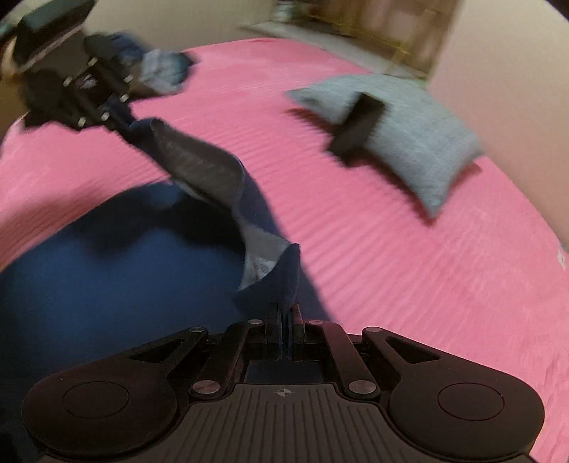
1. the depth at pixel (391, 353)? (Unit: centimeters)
It's 7.3 centimeters away.
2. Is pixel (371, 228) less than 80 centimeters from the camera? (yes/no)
Yes
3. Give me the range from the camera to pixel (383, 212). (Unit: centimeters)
About 40.5 centimeters from the camera.
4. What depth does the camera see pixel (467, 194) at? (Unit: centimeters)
Maybe 49.1 centimeters.
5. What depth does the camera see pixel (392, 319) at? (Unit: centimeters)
It's 31.0 centimeters away.
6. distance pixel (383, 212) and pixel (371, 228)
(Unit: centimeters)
Best guess: 4.6 centimeters.
